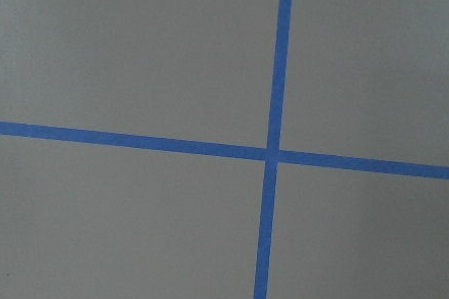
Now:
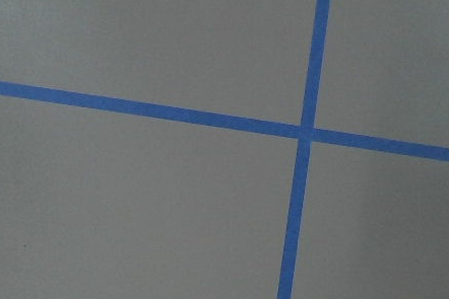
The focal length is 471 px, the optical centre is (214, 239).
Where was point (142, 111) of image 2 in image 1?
[116, 142]
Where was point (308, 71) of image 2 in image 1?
[271, 97]
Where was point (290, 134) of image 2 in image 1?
[257, 156]
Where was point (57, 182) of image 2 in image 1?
[37, 212]
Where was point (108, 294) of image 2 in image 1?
out of view
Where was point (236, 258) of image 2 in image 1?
[211, 277]
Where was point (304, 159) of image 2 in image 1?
[271, 180]
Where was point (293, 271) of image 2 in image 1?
[266, 286]
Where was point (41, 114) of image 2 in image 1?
[19, 148]
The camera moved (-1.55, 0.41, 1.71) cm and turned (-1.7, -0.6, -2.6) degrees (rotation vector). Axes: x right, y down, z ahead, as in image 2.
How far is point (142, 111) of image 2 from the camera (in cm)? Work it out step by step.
Same point in image 1: (116, 142)
Lens distortion: small
Corrected for the turn = (116, 142) rotated by (1.7, 0.6, 2.6) degrees = (125, 123)
Shift in x = 125 - 142 = -17 px
Pixels from centre = 125 - 214 = -89 px
Depth = (focal length * move right - pixels from centre * move ahead) / shift = (471 * (-1.55) - (-89) * 1.71) / (-17) = (-730.05 - (-152.19)) / (-17) = -577.86 / (-17) = 34.0 cm
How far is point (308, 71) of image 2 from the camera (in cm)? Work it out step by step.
Same point in image 1: (271, 97)
Lens distortion: small
Corrected for the turn = (271, 97) rotated by (1.7, 0.6, 2.6) degrees = (283, 84)
Shift in x = 283 - 308 = -25 px
Pixels from centre = 283 - 214 = 69 px
Depth = (focal length * move right - pixels from centre * move ahead) / shift = (471 * (-1.55) - 69 * 1.71) / (-25) = (-730.05 - 117.99) / (-25) = -848.04 / (-25) = 33.9 cm
